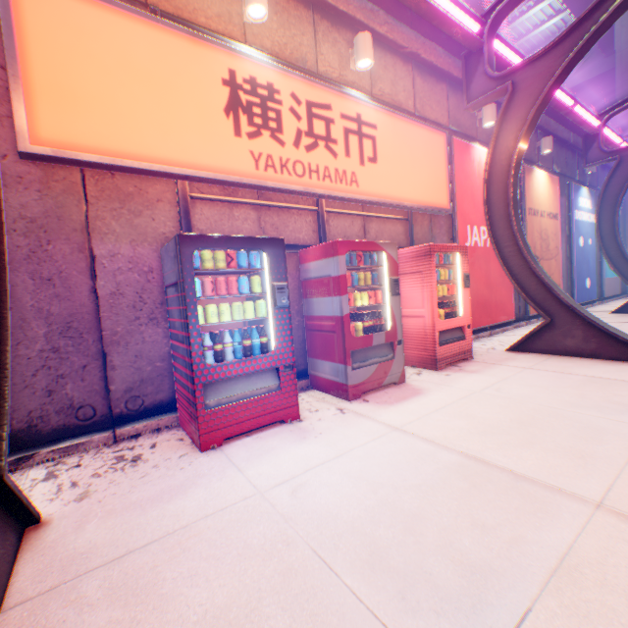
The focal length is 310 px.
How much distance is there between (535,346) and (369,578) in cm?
565

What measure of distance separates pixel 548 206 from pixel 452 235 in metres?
5.46

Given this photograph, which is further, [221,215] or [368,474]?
[221,215]

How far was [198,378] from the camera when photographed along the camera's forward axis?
2932 mm

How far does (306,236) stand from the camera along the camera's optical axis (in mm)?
4883

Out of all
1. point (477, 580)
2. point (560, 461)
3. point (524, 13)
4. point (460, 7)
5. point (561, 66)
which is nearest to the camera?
point (477, 580)

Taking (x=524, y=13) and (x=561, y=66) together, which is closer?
(x=561, y=66)

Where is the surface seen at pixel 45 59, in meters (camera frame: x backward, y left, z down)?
(-2.89, 2.47, -2.34)

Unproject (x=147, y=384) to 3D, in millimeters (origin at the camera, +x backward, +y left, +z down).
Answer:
(-3629, 1922, 811)

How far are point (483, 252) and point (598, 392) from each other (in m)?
4.77

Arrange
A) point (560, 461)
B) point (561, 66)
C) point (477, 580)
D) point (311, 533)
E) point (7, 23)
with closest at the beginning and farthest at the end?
point (477, 580) < point (311, 533) < point (560, 461) < point (7, 23) < point (561, 66)

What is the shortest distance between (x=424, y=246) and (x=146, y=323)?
13.5 ft

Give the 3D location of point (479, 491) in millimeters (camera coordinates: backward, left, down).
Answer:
(-2094, -1102, 1181)

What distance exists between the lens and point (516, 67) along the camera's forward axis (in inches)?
214

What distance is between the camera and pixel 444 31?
545 cm

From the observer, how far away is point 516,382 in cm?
422

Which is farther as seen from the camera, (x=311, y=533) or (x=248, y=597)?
(x=311, y=533)

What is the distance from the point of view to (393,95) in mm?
5961

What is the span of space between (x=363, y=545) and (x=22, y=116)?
431cm

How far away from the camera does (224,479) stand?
2.48m

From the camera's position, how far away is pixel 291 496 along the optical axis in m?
2.20

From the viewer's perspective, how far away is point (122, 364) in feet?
11.4

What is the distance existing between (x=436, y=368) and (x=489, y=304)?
384 centimetres
